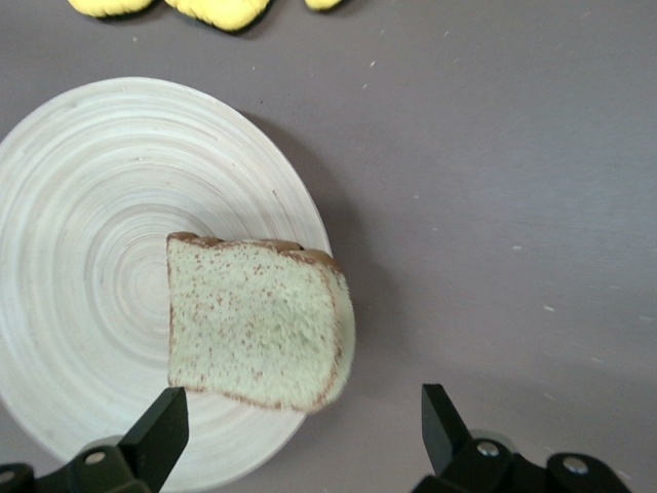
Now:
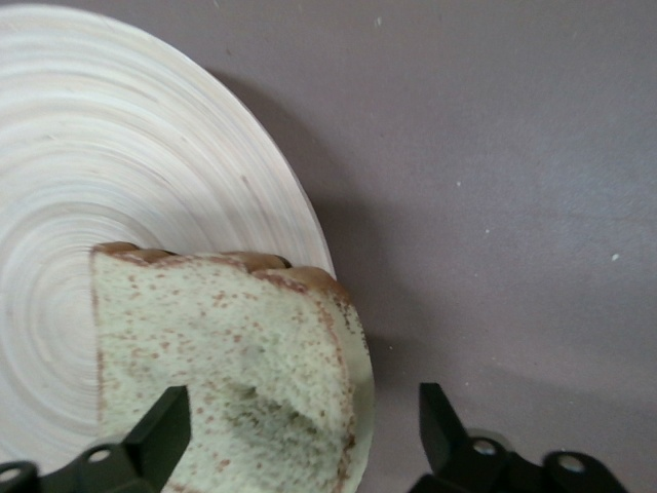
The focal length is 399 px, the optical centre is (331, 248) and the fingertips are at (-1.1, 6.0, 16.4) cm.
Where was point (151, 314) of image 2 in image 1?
[210, 280]
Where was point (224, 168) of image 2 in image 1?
[260, 185]
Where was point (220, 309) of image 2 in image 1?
[258, 276]
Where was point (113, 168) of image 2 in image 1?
[181, 181]
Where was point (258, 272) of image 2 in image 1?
[284, 252]
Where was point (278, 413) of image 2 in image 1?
[294, 339]
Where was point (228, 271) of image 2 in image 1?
[264, 251]
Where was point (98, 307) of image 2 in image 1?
[171, 276]
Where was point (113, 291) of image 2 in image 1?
[183, 264]
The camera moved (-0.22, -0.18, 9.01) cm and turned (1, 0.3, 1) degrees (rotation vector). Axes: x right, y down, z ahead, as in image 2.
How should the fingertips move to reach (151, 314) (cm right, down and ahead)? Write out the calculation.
Same point in image 1: (210, 280)
Lens distortion: small
With the camera's turn undone = (210, 280) rotated by (-1, -0.3, -1) degrees = (208, 289)
Shift in x = 208 − 151 = 57 px
Pixels from centre = 208 − 331 = -123 px
Depth = (focal length × move right − pixels from centre × move ahead) ÷ shift = (399 × (-0.22) − (-123) × 9.01) ÷ 57 = (-87.78 − (-1108.23)) ÷ 57 = 1020.45 ÷ 57 = 17.9 cm
Right of the camera = (x − centre x) × depth ÷ focal length = (151 − 331) × 17.9 ÷ 399 = -8.1 cm
Down from the camera = (y − centre y) × depth ÷ focal length = (314 − 248) × 17.9 ÷ 399 = 3.0 cm
Offset = (right, down, depth) − fingertips = (-8.1, 3.0, 17.9) − (-1.1, 6.0, 16.4) = (-7.0, -3.0, 1.5) cm
Is that point where the fingertips would close? no
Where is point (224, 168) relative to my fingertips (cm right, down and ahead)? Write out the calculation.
Same point in image 1: (260, 185)
Lens distortion: small
With the camera's turn undone = (260, 185) rotated by (-1, -0.3, -1) degrees = (257, 193)
Shift in x = 257 − 224 = 33 px
Pixels from centre = 257 − 331 = -74 px
Depth = (focal length × move right − pixels from centre × move ahead) ÷ shift = (399 × (-0.22) − (-74) × 9.01) ÷ 33 = (-87.78 − (-666.74)) ÷ 33 = 578.96 ÷ 33 = 17.5 cm
Right of the camera = (x − centre x) × depth ÷ focal length = (224 − 331) × 17.5 ÷ 399 = -4.7 cm
Down from the camera = (y − centre y) × depth ÷ focal length = (168 − 248) × 17.5 ÷ 399 = -3.5 cm
Offset = (right, down, depth) − fingertips = (-4.7, -3.5, 17.5) − (-1.1, 6.0, 16.4) = (-3.6, -9.5, 1.1) cm
Is that point where the fingertips would close? no
